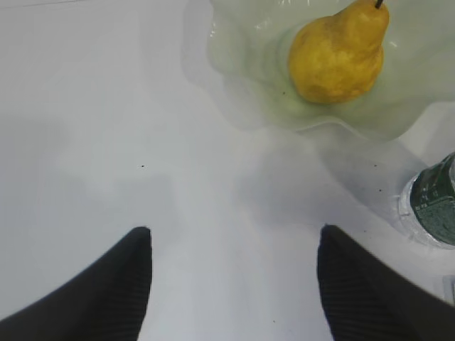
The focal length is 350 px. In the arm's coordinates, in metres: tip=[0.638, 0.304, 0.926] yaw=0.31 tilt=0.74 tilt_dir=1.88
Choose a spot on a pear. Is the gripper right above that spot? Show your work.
Pear: pixel (338, 56)
Spot straight below the gripper: (231, 276)
Gap right in the image ≈ 0.079 m
Gap up in the image ≈ 0.152 m
Image right, in the arm's axes = (cos(yaw), sin(yaw)) = (cos(0.31), sin(0.31)) = (0.952, 0.305)
Image up, in the arm's axes = (-sin(yaw), cos(yaw)) = (-0.305, 0.952)
Move = gap right × image right + gap up × image up = 0.079 × (0.952, 0.305) + 0.152 × (-0.305, 0.952) = (0.029, 0.169) m
Target = tip + move = (0.638, 0.304) + (0.029, 0.169) = (0.667, 0.473) m
Length of the move = √(0.029² + 0.169²) = 0.171 m
Lined up (within 0.02 m)? 0.171 ≥ 0.02, so no
